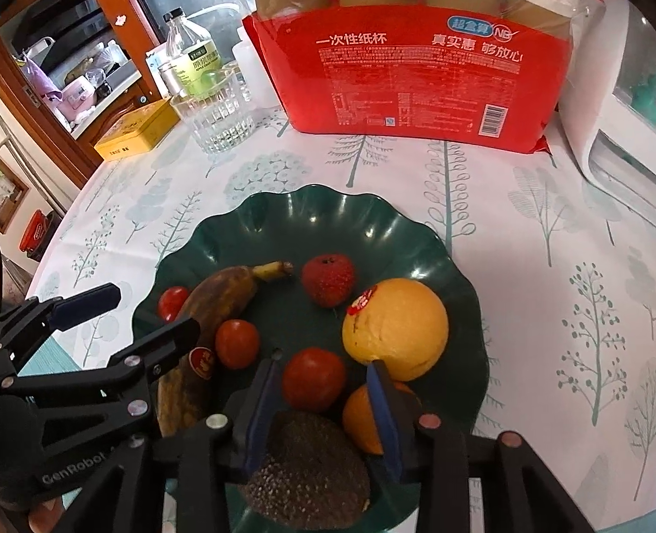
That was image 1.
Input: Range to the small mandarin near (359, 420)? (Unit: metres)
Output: 0.120 m, roughly.
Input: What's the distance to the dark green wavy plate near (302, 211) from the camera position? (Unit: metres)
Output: Its depth is about 0.209 m.
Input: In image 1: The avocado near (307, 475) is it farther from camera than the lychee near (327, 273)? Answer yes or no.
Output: no
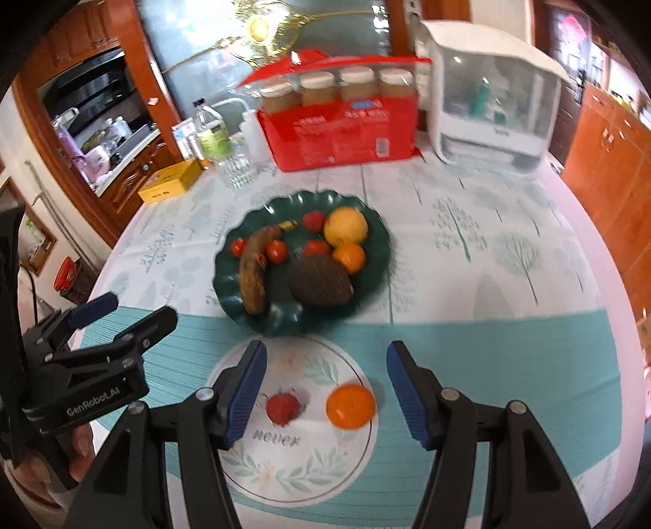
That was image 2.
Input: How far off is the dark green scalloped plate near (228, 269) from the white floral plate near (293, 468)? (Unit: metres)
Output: ~0.269 m
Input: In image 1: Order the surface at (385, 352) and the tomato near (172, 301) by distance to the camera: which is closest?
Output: The surface at (385, 352), it seems.
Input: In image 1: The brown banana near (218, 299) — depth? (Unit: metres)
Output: Close to 0.169 m.
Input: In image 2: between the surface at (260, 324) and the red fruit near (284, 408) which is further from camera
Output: I think the surface at (260, 324).
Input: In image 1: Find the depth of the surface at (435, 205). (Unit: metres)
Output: Roughly 0.217 m.
